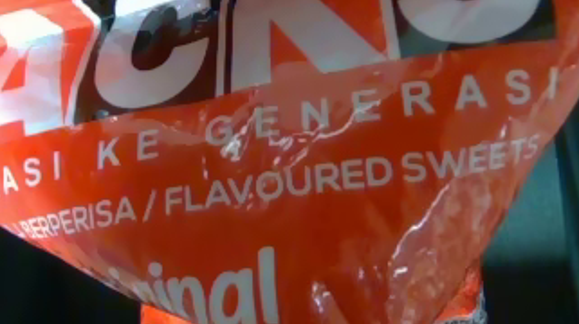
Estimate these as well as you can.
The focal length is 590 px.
Question: distance from camera to pixel (x=100, y=150)?
Answer: Looks like 99 millimetres.

Question: As seen in the photo, which lies farther from the camera: pixel (x=567, y=197) or pixel (x=340, y=206)?
Answer: I'd go with pixel (x=567, y=197).

Question: Check if pixel (x=560, y=305) is closer to camera than pixel (x=536, y=35).
Answer: No.

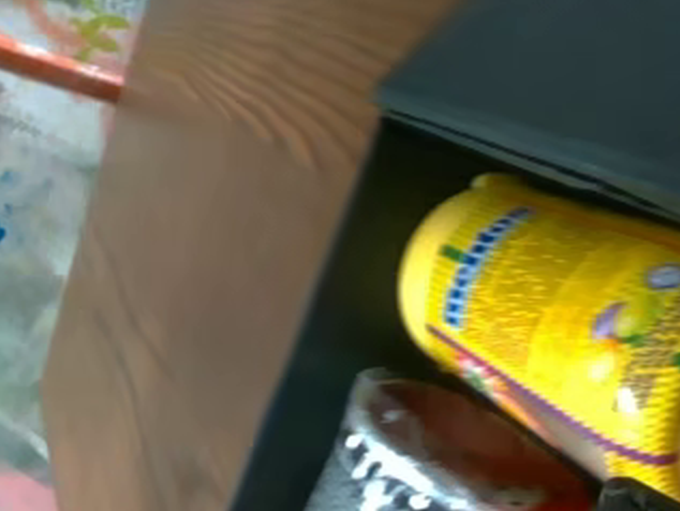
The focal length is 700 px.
Question: distance from camera to pixel (x=312, y=110)?
Answer: Looks like 393 millimetres.

Question: As seen in the photo, which lies farther from the camera: pixel (x=174, y=400) or pixel (x=61, y=393)?
Answer: I'd go with pixel (x=61, y=393).

Question: Check if pixel (x=329, y=104) is closer to camera than pixel (x=108, y=303).
Answer: Yes.

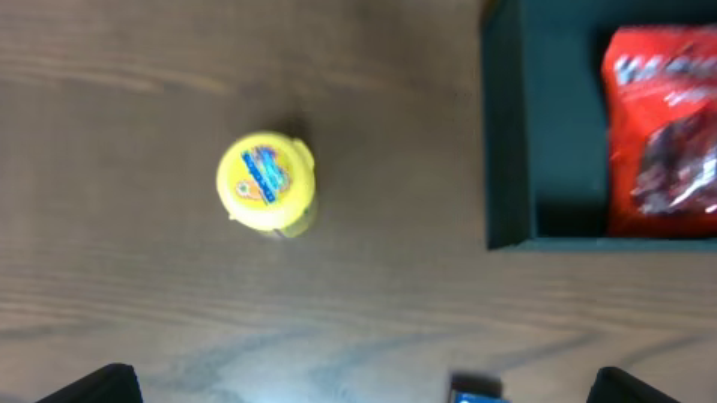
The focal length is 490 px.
Question: distance from camera to pixel (x=677, y=12)?
Answer: Looks like 363 millimetres.

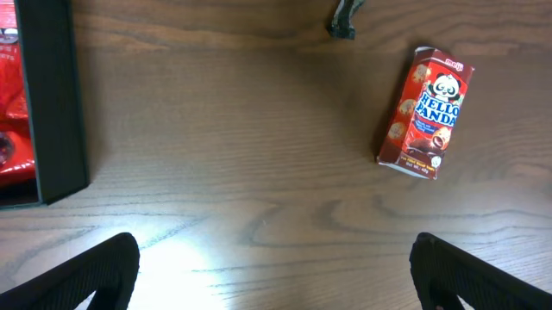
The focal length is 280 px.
Question: distance from camera to pixel (x=191, y=92)?
Answer: Looks like 299 millimetres.

